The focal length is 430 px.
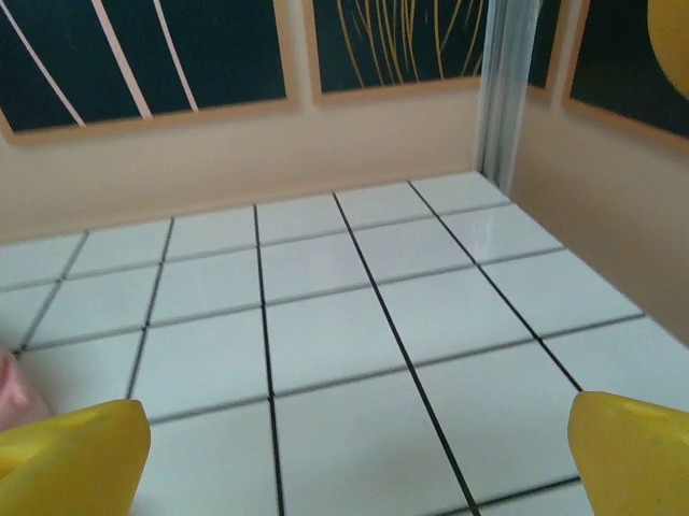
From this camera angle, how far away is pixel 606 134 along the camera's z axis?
1.354 ft

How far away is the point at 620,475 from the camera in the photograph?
0.251ft

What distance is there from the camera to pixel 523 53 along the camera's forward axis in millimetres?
502

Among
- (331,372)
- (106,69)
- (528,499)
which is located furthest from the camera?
(106,69)

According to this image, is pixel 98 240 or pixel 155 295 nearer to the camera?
pixel 155 295

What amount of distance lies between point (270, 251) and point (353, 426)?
0.739ft

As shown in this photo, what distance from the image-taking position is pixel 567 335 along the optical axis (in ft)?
1.044

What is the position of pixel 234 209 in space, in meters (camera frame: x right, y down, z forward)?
(-0.139, -0.068, 0.537)

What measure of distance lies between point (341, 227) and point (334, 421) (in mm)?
246

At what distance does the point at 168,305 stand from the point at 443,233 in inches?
10.99

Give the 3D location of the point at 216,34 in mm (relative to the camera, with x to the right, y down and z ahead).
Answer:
(-139, -249, 460)

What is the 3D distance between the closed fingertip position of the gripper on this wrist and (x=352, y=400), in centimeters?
20.0

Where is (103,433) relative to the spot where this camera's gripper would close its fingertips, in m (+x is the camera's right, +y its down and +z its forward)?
(-0.047, -0.002, -0.014)

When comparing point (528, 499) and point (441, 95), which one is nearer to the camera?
point (528, 499)

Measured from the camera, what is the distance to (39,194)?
0.508 m

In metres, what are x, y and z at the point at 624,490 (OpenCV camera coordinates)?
(0.050, 0.041, 0.075)

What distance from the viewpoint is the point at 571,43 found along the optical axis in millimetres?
441

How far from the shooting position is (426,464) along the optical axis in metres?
0.244

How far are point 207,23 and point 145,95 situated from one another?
10.6 centimetres

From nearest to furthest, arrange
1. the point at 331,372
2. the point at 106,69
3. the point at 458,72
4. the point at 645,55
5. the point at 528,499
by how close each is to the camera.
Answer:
the point at 528,499 → the point at 331,372 → the point at 645,55 → the point at 106,69 → the point at 458,72

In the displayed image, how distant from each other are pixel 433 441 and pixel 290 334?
137 mm

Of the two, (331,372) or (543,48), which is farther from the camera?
(543,48)

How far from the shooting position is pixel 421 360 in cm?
30.8

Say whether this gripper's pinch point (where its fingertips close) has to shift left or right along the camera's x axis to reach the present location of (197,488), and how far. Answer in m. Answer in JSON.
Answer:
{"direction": "left", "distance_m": 0.086}

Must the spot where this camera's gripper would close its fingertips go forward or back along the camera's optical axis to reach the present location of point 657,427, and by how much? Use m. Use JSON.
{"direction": "back", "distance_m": 0.021}

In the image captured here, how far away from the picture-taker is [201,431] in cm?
27.2

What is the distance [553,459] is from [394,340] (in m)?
0.130
